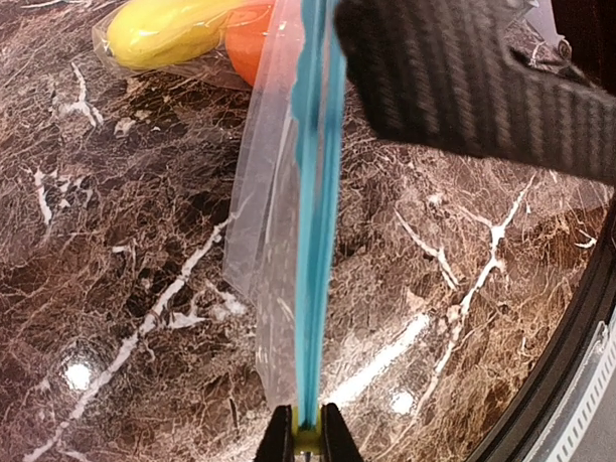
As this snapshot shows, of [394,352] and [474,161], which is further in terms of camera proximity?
[474,161]

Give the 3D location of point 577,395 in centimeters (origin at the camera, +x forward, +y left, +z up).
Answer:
(23.8, -26.3, -15.7)

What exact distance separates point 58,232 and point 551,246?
395 mm

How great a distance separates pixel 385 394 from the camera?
0.641 feet

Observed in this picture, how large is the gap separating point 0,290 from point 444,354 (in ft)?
0.951

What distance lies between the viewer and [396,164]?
24.4 centimetres

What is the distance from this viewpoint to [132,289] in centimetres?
17.3

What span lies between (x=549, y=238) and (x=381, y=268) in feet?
0.634

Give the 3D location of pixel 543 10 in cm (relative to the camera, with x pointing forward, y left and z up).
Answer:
(42.4, -41.7, 38.8)

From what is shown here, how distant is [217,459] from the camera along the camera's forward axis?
0.159 m

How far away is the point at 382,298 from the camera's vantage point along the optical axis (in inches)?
8.36

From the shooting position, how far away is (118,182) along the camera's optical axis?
187mm

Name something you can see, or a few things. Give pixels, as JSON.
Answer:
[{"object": "clear zip-top bag", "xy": [273, 254]}]

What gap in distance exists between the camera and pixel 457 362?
0.702 ft

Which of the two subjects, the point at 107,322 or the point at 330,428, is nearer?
the point at 330,428

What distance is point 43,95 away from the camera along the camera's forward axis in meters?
0.186

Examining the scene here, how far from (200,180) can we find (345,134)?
107mm

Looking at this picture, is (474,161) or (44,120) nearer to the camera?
(44,120)
